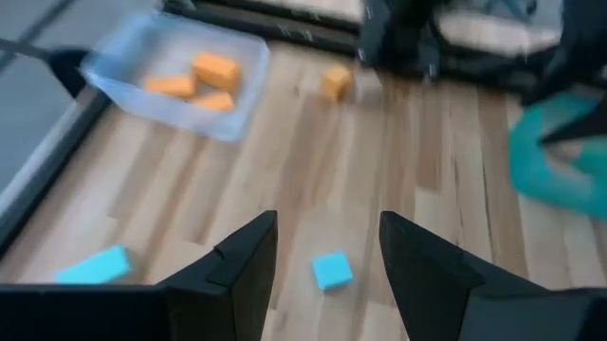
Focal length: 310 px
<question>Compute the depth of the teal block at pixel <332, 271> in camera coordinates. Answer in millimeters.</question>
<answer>It's roughly 298 mm from the lens.</answer>
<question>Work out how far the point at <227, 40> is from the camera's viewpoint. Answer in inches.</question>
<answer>Close to 16.3 in.</answer>
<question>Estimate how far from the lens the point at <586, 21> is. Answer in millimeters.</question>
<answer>232 mm, roughly.</answer>
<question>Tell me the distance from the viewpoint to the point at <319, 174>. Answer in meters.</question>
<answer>Approximately 0.381 m.</answer>
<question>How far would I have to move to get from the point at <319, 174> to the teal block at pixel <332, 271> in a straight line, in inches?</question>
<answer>4.9 in or so.</answer>
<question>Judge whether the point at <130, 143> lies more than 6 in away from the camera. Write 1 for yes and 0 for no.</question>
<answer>1</answer>
